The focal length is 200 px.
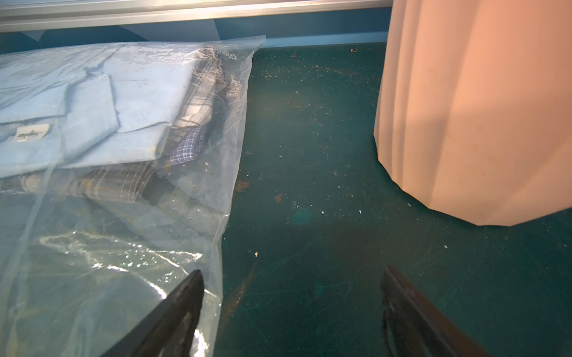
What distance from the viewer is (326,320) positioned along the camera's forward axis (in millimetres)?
141

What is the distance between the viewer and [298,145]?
240 millimetres

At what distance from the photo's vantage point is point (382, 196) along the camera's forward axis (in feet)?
0.639

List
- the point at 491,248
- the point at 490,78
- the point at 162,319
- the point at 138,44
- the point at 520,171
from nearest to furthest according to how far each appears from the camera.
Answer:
the point at 162,319 → the point at 490,78 → the point at 520,171 → the point at 491,248 → the point at 138,44

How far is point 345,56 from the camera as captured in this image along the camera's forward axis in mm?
335

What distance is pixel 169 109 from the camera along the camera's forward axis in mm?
208

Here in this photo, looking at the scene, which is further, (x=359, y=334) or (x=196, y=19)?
(x=196, y=19)

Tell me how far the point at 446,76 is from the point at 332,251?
135mm

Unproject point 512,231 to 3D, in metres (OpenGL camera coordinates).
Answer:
(0.192, -0.045, -0.168)

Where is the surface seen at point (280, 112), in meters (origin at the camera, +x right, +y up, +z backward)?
(-0.004, 0.079, -0.273)

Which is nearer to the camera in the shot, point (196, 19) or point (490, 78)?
point (490, 78)

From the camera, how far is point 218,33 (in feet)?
1.097

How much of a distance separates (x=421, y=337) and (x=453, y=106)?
0.379ft

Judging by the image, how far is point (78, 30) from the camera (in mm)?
331

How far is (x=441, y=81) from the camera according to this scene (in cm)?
11.7

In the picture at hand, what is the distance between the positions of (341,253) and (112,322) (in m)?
0.179

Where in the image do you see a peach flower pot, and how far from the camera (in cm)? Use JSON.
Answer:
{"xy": [476, 108], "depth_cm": 11.1}

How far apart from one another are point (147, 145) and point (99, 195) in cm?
5.8
